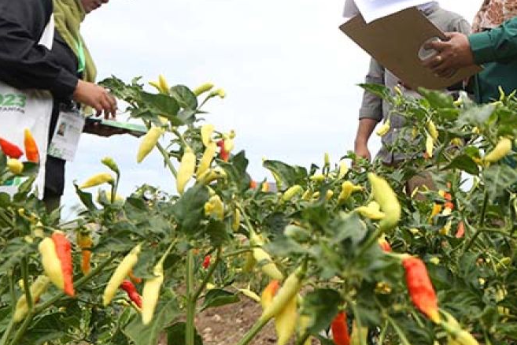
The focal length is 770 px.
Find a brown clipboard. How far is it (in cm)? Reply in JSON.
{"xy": [403, 46], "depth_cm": 170.4}
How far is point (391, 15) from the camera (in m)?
1.607
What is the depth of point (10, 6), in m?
1.693
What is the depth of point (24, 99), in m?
1.699
